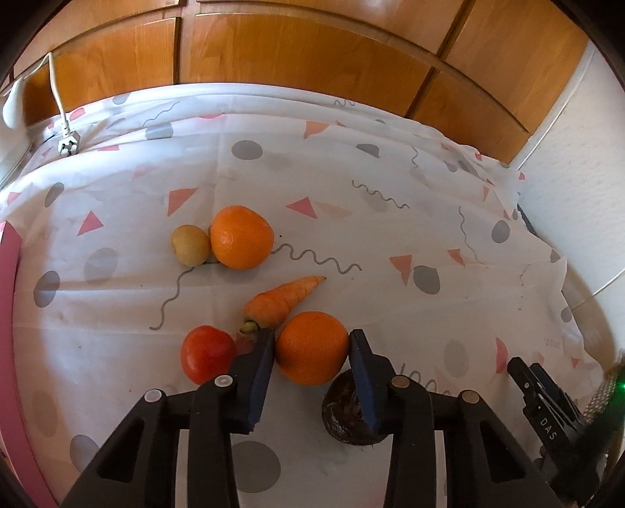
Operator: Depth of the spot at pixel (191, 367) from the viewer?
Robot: approx. 95 millimetres
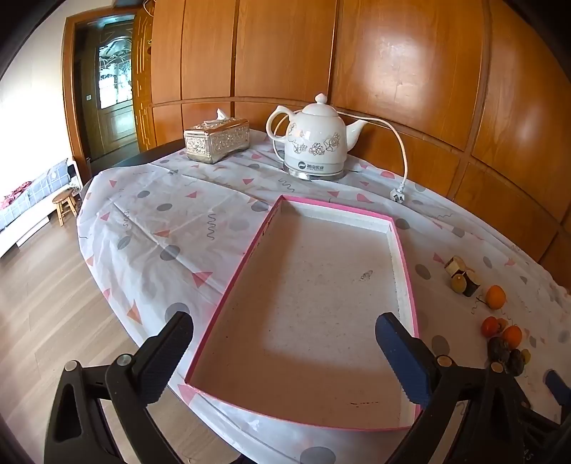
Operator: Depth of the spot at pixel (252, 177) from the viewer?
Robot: approx. 454 millimetres
